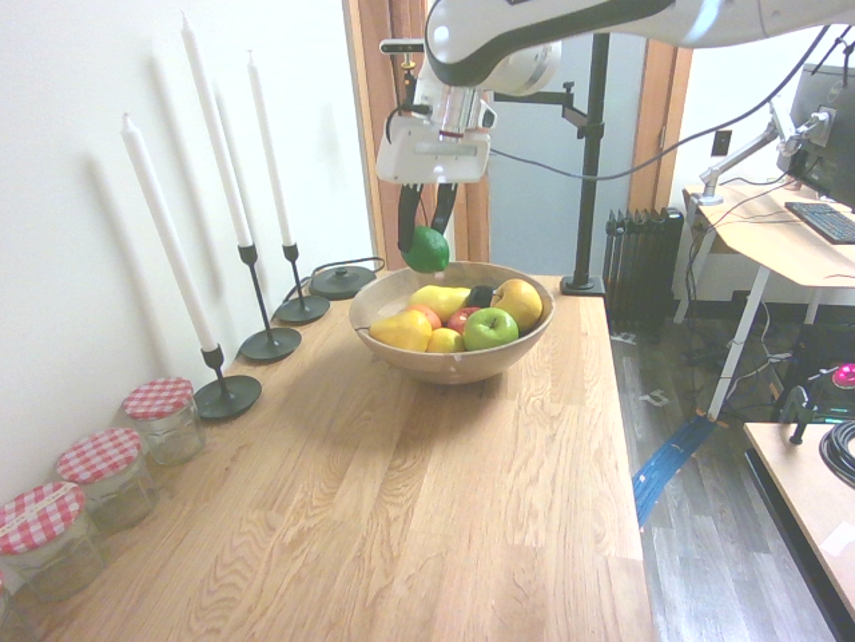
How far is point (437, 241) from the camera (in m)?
0.794
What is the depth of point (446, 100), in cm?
65.9
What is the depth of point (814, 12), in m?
0.425
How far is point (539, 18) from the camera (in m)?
0.487
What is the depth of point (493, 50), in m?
0.516
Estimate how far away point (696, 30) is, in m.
0.462
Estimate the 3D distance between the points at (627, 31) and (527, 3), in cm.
9.5
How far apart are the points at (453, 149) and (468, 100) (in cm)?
7.5
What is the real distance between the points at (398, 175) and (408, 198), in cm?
5.7
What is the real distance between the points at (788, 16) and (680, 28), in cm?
8.0
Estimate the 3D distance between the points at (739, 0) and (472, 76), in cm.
23.7
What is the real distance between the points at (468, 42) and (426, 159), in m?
0.186
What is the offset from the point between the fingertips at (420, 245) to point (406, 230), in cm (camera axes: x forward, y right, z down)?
-4.1, -1.8, -1.5
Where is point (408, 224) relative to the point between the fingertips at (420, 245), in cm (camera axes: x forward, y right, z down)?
-4.8, -1.6, -2.3
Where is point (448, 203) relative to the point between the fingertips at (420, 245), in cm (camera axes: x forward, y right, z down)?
-0.7, 4.1, -6.0
